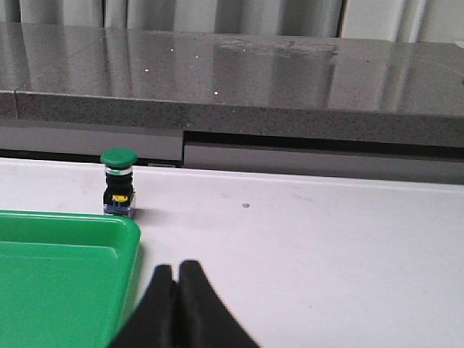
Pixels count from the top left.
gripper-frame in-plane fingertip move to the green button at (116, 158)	left by 6cm, down by 7cm
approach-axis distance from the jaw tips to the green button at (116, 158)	34cm
